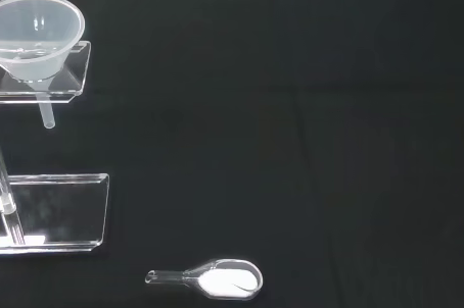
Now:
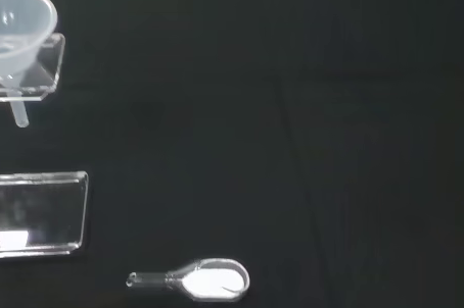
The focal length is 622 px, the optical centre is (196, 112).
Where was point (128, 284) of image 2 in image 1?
[146, 280]
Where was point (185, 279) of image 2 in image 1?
[201, 278]
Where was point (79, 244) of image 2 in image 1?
[100, 242]
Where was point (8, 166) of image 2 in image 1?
[34, 167]
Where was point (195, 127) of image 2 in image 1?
[213, 133]
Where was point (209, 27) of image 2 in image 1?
[227, 35]
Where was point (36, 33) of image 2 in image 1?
[65, 39]
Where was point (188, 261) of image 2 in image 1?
[204, 261]
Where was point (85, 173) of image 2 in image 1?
[106, 175]
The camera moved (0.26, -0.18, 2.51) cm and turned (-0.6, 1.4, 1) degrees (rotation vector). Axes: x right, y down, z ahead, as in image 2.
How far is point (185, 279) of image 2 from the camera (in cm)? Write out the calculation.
In image 1: (201, 278)
Lens distortion: small
Corrected for the turn = (201, 278) rotated by (0.6, -1.4, -1) degrees = (189, 271)
Shift in y = 271 - 279 = -8 px, too small to triangulate
Depth ≈ 55.2 cm
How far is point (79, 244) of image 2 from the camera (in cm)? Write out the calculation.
In image 1: (100, 242)
Lens distortion: small
Corrected for the turn = (100, 242) rotated by (0.6, -1.4, -1) degrees = (87, 238)
Shift in x = 87 - 79 = 8 px, too small to triangulate
Depth ≈ 58.9 cm
